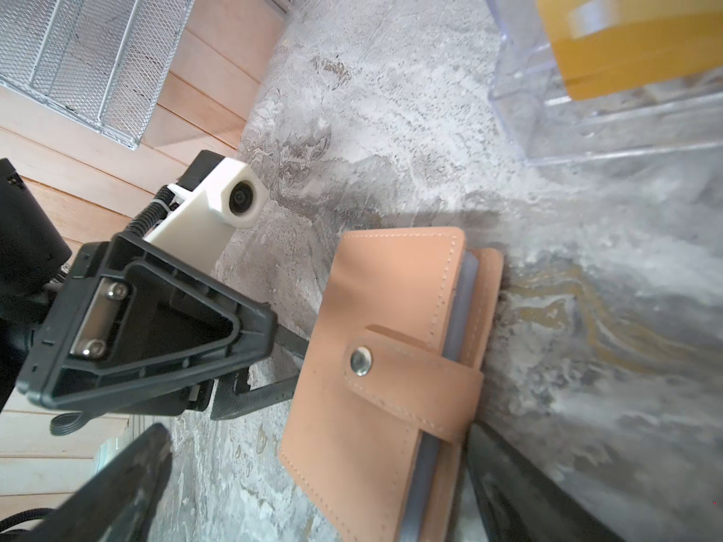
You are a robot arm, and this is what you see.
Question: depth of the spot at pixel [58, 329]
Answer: 10.2 cm.

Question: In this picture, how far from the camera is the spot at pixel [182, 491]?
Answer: The camera is 26.3 cm from the spot at pixel [182, 491].

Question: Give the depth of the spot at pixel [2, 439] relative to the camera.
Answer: Maybe 42.1 cm.

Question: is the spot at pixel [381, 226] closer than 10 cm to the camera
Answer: nope

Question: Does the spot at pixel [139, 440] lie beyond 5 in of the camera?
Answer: nope

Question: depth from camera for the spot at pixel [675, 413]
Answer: It's roughly 8.2 cm from the lens.

